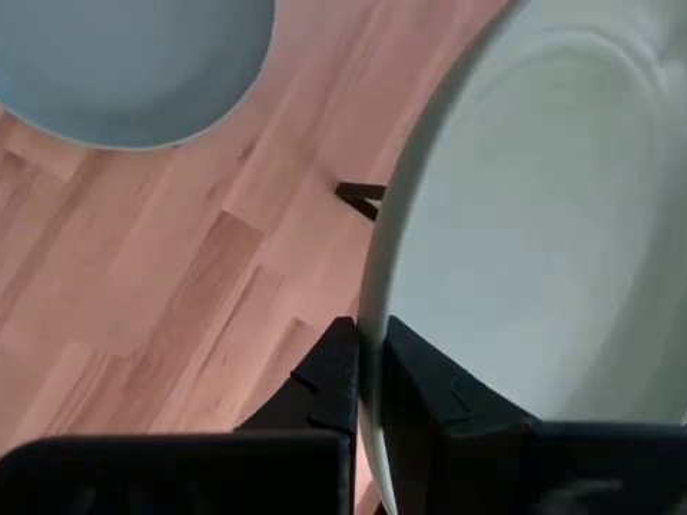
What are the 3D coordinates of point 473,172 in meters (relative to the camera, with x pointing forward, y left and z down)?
(0.126, -0.035, -0.023)

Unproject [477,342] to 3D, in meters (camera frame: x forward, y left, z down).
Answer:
(0.145, -0.041, 0.026)

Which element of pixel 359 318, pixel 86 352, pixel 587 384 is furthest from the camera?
pixel 86 352

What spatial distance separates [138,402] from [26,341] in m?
0.082

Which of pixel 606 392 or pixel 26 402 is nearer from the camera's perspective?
pixel 606 392

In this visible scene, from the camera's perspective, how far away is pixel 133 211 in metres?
0.285

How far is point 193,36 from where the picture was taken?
0.282m

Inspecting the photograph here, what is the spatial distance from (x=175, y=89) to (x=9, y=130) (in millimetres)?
95

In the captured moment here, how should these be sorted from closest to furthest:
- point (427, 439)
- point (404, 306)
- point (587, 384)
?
point (427, 439) → point (404, 306) → point (587, 384)

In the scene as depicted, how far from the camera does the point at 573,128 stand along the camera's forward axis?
14.7 centimetres

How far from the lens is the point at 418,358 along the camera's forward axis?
0.268ft

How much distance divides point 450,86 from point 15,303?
278 millimetres

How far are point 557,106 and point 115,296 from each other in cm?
26.6

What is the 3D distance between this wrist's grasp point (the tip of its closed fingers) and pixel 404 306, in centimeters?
1.6

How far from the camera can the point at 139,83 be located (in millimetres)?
271

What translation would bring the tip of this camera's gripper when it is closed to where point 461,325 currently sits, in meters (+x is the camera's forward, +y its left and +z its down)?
(0.029, -0.030, 0.002)

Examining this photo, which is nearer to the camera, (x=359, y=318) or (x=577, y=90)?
(x=359, y=318)

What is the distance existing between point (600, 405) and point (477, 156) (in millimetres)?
124

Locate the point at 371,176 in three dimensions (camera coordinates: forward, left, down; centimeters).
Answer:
(37.2, -2.2, -6.5)

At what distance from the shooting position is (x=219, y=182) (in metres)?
0.310

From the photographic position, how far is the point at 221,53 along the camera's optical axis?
0.290m

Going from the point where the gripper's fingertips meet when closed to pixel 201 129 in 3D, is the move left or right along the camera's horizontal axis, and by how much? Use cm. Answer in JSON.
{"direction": "left", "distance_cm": 9.3}

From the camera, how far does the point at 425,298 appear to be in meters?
0.126

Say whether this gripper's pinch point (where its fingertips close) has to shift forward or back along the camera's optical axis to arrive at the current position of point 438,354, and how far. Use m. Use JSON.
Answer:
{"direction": "back", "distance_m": 0.025}

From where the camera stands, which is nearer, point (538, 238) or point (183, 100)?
point (538, 238)

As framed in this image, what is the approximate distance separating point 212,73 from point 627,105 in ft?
0.755

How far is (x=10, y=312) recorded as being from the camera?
0.261 m
